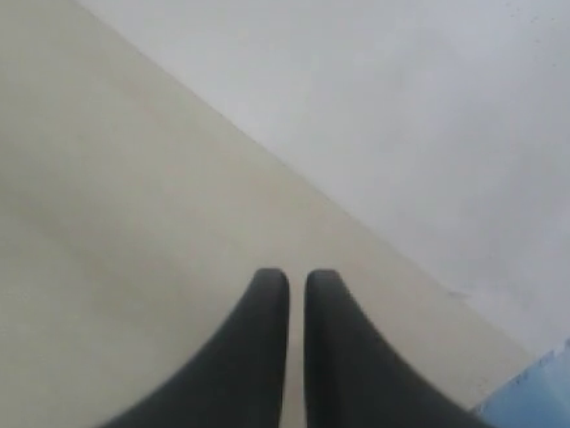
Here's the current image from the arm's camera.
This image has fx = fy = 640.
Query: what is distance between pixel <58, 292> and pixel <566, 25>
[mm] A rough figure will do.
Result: 507 millimeters
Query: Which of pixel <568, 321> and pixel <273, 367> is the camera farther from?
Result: Pixel <568, 321>
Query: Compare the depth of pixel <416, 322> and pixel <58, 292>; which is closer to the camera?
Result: Pixel <58, 292>
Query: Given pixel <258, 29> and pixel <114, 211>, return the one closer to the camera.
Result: Pixel <114, 211>
